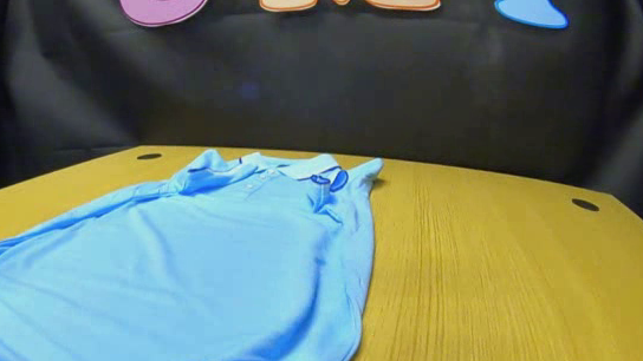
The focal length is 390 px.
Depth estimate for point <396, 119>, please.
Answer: About 748 mm.
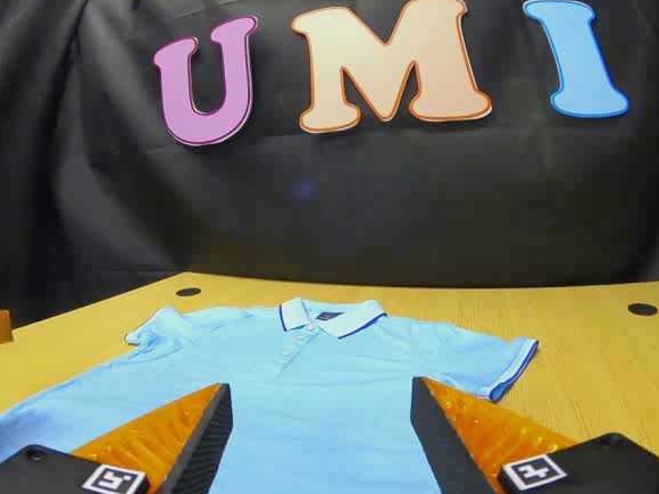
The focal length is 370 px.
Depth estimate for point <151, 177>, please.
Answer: About 771 mm.
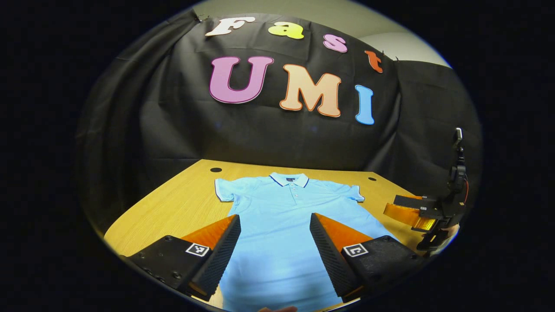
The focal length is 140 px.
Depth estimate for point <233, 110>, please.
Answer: About 580 mm.
